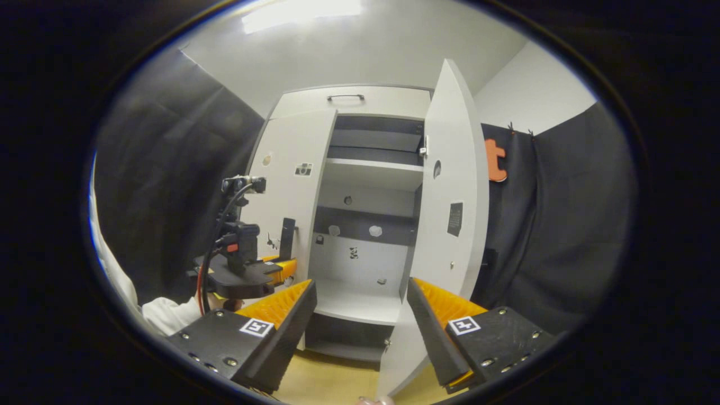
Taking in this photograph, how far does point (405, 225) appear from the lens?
0.684 metres

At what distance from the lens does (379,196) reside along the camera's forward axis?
71.5 centimetres

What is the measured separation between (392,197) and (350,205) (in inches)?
6.80

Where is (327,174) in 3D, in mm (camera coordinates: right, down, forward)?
(-111, -120, 575)

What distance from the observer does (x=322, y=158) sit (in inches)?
17.02

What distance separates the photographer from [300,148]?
0.445 m

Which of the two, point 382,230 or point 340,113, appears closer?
point 340,113

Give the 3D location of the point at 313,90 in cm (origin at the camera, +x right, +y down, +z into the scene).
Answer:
(-16.4, -45.8, 48.8)

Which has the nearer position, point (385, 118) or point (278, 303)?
point (278, 303)

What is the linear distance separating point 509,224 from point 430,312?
2.997 feet

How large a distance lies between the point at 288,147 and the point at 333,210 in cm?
36.2

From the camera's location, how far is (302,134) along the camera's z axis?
1.486 ft

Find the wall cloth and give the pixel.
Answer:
(568, 225)

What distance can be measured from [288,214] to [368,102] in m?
0.419

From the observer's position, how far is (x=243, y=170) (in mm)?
921

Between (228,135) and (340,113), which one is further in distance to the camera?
(228,135)

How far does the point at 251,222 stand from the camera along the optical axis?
42.7 centimetres

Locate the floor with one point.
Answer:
[337, 382]

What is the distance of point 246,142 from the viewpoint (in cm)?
90.4
